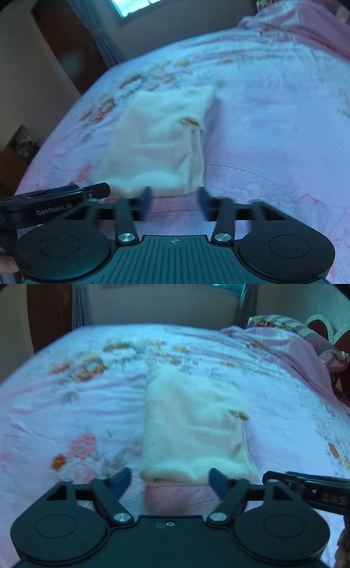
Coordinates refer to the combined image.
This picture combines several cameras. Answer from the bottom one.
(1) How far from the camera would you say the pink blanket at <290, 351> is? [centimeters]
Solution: About 57.9 cm from the camera.
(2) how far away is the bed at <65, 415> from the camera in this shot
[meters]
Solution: That's 0.297 m.
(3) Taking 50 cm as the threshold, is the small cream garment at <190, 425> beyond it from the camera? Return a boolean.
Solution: false
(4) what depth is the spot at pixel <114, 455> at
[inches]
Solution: About 9.4 in.
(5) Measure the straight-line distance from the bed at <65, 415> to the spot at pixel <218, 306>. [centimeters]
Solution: I'd say 191.7 cm.
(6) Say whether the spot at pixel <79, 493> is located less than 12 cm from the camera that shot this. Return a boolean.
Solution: true
